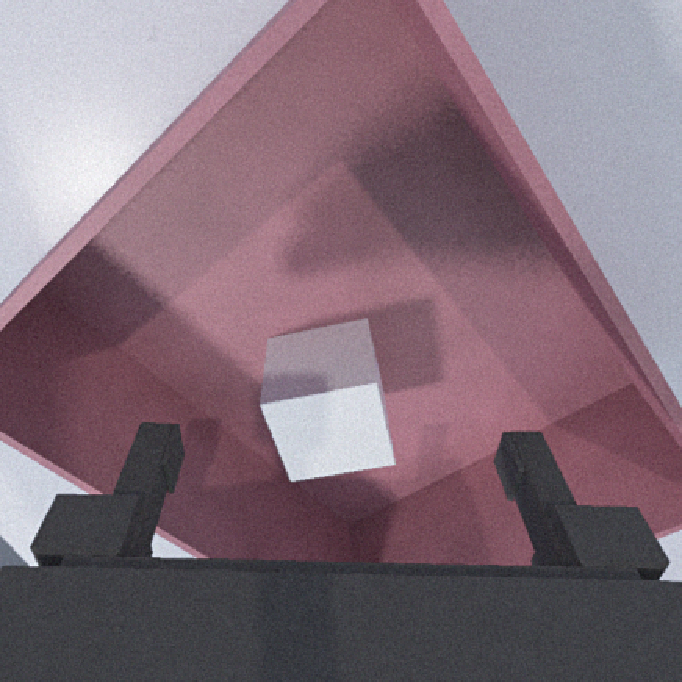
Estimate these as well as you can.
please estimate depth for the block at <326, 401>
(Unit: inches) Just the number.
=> 8
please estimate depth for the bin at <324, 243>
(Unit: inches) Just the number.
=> 8
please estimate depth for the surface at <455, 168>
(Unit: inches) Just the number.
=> 8
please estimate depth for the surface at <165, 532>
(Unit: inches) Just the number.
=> 8
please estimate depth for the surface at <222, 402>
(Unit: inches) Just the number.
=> 10
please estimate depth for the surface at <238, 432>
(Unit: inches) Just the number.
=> 11
